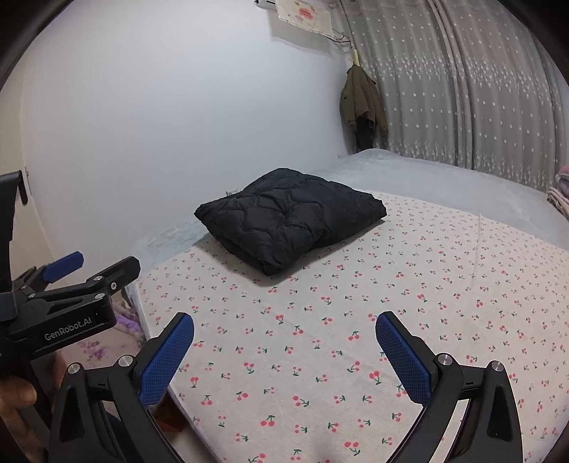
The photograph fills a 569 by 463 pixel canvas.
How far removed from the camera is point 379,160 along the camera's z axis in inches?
48.19

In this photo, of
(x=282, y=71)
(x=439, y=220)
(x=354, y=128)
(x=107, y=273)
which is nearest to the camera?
(x=107, y=273)

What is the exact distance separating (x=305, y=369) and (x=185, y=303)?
25.2 cm

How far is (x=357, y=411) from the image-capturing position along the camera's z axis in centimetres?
17.9

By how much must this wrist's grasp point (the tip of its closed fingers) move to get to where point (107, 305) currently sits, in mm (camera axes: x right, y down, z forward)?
(-114, 0, -26)

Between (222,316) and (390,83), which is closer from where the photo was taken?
(222,316)

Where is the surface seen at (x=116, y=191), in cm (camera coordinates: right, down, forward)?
(-101.9, -35.0, 100.8)

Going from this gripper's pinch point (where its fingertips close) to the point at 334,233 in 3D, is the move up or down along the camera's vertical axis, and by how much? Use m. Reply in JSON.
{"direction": "up", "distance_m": 0.067}

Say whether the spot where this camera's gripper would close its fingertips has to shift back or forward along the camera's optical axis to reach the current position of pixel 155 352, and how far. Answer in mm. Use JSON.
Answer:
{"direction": "back", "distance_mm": 58}

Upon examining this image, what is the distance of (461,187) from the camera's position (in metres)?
0.70

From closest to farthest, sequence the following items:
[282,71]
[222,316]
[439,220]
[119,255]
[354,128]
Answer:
[222,316]
[439,220]
[119,255]
[282,71]
[354,128]

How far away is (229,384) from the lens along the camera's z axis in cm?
22.9

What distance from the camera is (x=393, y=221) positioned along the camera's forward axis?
50.9cm

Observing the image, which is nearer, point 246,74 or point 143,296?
point 143,296

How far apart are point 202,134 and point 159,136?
0.31m

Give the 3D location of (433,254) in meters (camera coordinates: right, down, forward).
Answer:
(0.305, 0.012, 0.373)

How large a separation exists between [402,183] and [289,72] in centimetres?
161.2

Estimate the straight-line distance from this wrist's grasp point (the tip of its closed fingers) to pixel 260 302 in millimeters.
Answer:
229

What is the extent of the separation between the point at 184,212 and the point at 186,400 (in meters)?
1.35

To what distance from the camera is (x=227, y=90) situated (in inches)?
49.84

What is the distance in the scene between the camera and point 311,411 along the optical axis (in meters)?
0.19

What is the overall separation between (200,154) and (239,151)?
12.20 inches

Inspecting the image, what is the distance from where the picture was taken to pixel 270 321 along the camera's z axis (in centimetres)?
31.0

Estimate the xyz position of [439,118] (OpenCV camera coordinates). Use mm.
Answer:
(1723, -1443, 1652)

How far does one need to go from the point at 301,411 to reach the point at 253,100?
6.043ft

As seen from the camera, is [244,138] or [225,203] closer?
[225,203]

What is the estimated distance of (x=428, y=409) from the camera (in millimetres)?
43
